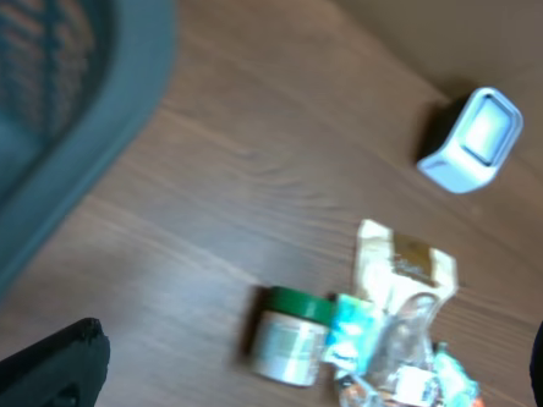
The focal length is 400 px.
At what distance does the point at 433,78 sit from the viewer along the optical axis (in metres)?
0.590

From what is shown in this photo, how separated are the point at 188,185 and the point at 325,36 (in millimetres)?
279

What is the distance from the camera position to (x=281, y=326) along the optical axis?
1.231 feet

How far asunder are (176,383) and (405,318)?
270 mm

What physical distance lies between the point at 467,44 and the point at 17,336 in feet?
1.971

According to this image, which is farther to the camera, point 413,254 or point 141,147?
point 413,254

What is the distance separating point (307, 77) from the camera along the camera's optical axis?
19.75 inches

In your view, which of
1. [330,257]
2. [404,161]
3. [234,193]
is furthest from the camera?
[404,161]

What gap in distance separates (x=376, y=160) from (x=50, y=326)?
15.99 inches

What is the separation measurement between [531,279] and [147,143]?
0.621m

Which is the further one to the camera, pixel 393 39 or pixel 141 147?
pixel 393 39

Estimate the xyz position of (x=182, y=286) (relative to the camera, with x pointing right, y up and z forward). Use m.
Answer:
(-0.087, -0.082, 0.402)

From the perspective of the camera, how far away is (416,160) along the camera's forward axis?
0.556 meters

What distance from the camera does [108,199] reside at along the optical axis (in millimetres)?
387

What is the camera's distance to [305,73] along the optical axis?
501 mm

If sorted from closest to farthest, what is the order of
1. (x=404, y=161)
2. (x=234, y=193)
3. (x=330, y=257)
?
1. (x=234, y=193)
2. (x=330, y=257)
3. (x=404, y=161)

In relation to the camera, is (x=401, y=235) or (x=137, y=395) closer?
(x=137, y=395)

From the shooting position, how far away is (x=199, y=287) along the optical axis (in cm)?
40.8

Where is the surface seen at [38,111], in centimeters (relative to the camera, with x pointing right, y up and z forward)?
(-16.8, 6.6, 29.8)

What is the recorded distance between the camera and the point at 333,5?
0.538 meters

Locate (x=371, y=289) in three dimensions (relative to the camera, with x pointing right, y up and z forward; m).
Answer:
(0.121, -0.104, 0.475)

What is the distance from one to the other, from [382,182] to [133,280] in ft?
1.072

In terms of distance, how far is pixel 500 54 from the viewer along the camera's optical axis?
1.656 ft
